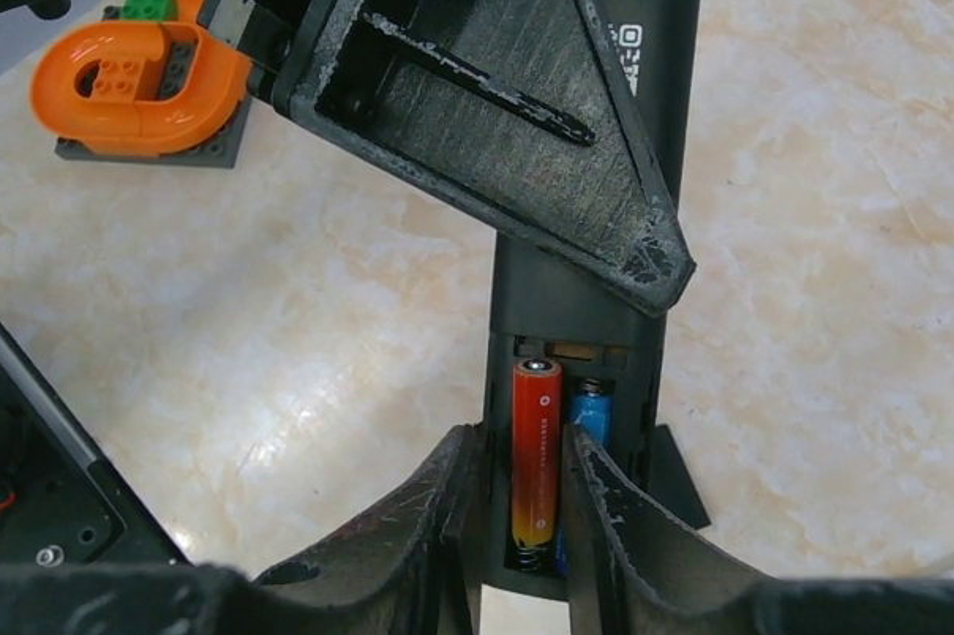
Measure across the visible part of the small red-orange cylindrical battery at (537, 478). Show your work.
True size ≈ 4.8 cm
Endpoints: (537, 359), (537, 566)
Size in the image = 566 - 359 = 207 px
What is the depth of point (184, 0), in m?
0.484
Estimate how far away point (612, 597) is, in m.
0.077
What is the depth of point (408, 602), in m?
0.069
